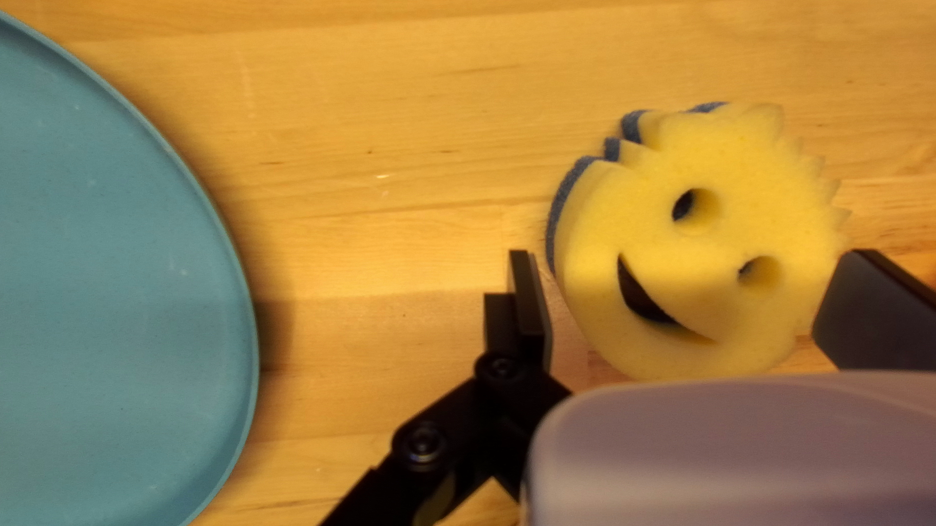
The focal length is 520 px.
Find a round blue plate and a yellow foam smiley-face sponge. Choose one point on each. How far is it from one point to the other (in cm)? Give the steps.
Round blue plate: at (117, 282), depth ≈ 21.4 cm
Yellow foam smiley-face sponge: at (725, 155), depth ≈ 17.0 cm
Offset in the image plane ≈ 23.4 cm
Depth offset = 21.4 − 17.0 = 4.4 cm
Straight-line distance = √(offset in the image plane² + depth offset²) = √(23.4² + 4.4²) = 23.8 cm
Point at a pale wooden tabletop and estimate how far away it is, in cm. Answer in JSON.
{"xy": [380, 107], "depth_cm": 19.9}
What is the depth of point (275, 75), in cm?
19.4
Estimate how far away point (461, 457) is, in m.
0.093
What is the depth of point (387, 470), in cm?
9.2
